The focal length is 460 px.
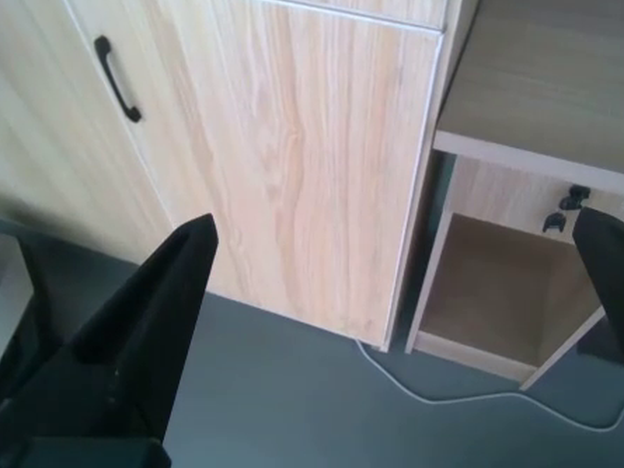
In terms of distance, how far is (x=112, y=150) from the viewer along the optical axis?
0.76 m

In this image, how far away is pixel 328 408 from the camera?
1.00 meters

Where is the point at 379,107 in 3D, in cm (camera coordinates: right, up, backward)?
(7.8, 14.0, -51.2)

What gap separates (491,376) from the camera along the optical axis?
1029mm

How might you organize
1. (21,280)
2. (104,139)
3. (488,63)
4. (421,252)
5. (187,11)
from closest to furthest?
(187,11) < (488,63) < (104,139) < (421,252) < (21,280)

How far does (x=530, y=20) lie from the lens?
2.068ft

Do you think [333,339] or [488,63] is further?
[333,339]

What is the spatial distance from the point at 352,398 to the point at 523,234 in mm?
568

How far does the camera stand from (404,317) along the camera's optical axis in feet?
3.29

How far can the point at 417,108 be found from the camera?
1.626 ft

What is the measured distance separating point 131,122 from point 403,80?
410 millimetres

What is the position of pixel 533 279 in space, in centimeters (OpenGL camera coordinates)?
(51.9, -10.6, -102.9)

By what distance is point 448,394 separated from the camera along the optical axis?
100.7cm

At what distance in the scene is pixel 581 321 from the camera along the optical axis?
74.7 cm

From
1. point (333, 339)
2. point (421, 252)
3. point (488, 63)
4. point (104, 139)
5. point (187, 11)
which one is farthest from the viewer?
point (333, 339)

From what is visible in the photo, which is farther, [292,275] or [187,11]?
[292,275]

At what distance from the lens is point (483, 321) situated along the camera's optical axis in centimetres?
97.2

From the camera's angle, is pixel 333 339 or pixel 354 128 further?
pixel 333 339

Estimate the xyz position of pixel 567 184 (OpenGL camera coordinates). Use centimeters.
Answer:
(29.3, 5.7, -50.4)

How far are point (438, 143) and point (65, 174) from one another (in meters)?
0.69

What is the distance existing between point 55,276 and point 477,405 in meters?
1.07

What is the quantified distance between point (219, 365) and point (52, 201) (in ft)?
1.62

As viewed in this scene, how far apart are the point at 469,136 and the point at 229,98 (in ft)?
0.95
